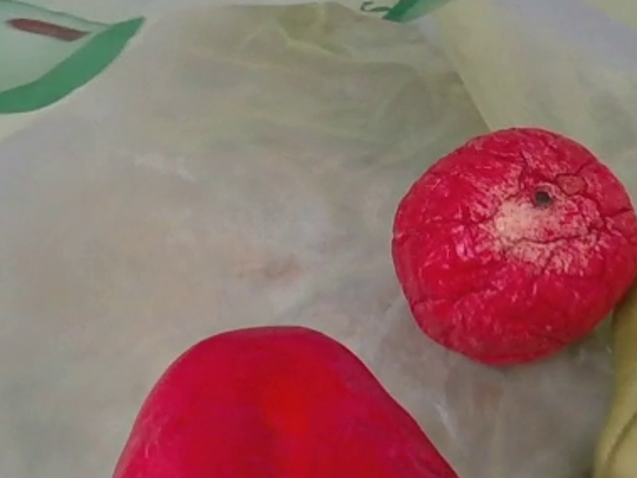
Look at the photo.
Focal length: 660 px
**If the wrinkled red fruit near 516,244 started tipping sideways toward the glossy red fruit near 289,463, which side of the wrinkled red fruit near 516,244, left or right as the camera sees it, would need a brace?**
Left

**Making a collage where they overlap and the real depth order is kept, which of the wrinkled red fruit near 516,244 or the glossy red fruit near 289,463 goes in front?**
The glossy red fruit

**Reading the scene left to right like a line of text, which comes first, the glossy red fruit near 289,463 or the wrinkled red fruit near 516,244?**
The glossy red fruit

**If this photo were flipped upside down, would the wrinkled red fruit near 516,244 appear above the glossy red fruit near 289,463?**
No

